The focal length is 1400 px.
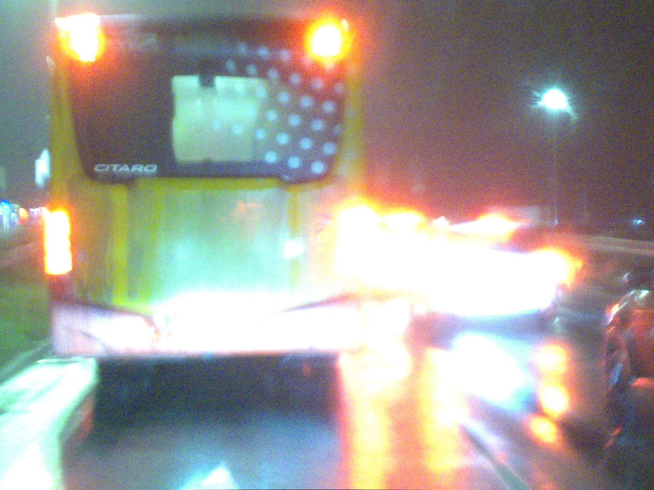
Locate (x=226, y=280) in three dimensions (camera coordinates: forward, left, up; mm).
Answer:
(10721, 773, -269)

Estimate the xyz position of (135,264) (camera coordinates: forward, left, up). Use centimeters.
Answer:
(1070, 146, -15)

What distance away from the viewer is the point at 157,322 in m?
10.7

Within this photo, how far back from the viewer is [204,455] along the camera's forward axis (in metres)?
10.8

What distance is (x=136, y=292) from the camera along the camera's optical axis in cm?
1070

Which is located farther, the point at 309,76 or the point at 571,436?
the point at 309,76

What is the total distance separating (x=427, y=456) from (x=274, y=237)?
2.52m

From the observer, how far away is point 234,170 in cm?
1073

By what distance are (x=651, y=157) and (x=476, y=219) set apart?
45.8 meters

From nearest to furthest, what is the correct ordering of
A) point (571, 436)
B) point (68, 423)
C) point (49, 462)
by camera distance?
1. point (49, 462)
2. point (571, 436)
3. point (68, 423)

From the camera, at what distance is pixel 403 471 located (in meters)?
8.50

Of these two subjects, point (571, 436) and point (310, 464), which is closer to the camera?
point (571, 436)

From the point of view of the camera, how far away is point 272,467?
10758 millimetres

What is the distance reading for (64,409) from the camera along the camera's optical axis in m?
11.1

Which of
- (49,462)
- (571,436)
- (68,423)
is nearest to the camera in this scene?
(49,462)

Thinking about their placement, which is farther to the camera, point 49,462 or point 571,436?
point 571,436

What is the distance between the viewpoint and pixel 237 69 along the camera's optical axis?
10696 millimetres

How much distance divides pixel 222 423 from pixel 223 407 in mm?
680

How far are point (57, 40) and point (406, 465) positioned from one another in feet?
14.3

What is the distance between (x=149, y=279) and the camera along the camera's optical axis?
35.1 ft

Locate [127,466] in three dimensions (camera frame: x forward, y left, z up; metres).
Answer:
(10.70, 1.53, -1.69)

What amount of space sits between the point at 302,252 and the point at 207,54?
1673 mm

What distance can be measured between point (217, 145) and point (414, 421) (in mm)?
2555
